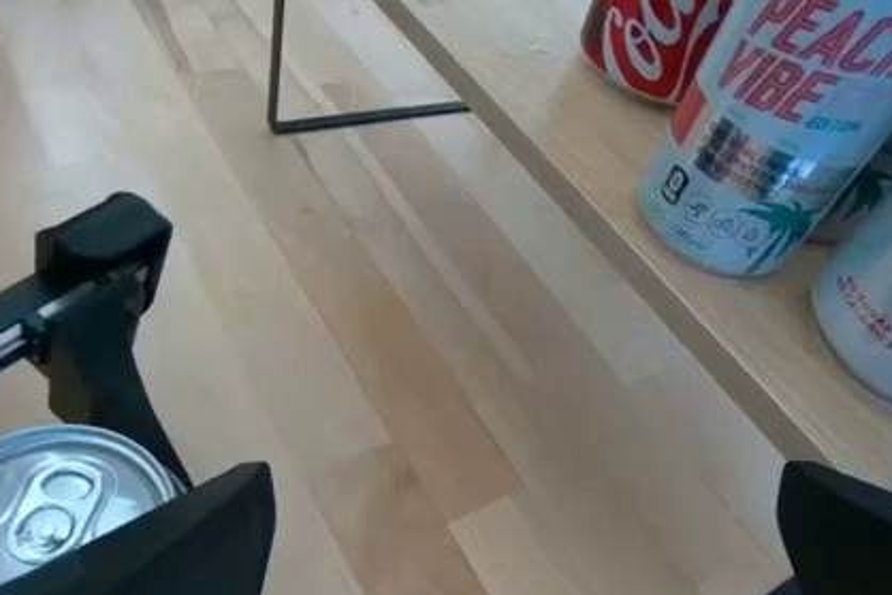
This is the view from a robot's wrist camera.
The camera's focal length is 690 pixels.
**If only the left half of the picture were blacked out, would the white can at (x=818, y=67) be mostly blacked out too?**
No.

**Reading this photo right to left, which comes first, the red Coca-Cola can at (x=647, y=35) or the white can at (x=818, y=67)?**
The white can.

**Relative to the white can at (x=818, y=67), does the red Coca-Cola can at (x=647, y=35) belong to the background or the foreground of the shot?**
The background.

